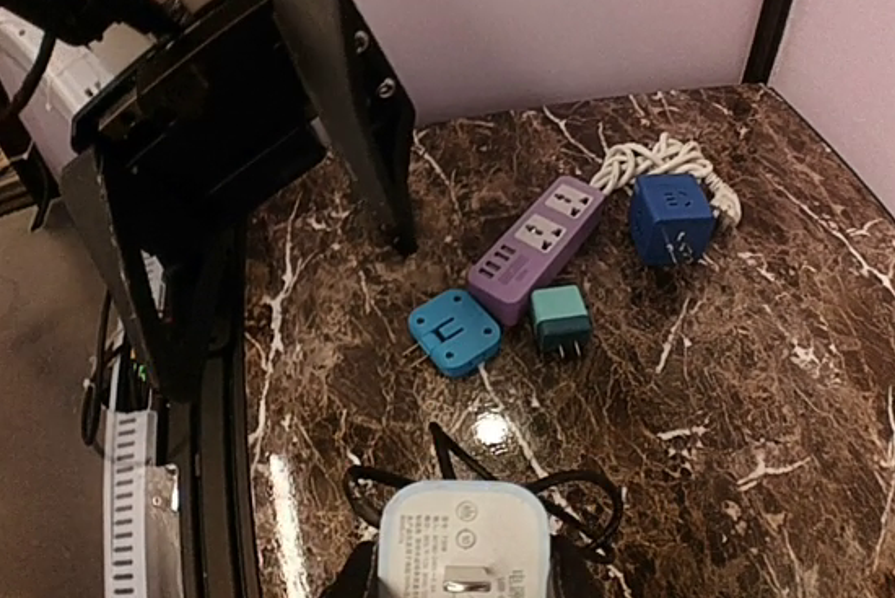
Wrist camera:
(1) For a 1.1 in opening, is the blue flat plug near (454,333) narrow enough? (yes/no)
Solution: no
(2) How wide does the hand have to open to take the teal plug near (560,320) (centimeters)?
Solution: Around 4.3 cm across.
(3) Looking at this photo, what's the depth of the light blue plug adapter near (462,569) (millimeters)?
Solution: It's 80 mm away.
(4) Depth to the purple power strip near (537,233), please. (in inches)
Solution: It's roughly 18.6 in from the lens.
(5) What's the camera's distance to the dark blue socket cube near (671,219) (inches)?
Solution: It's roughly 17.3 in from the lens.
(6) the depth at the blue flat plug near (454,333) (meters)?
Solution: The camera is 0.431 m from the blue flat plug near (454,333).
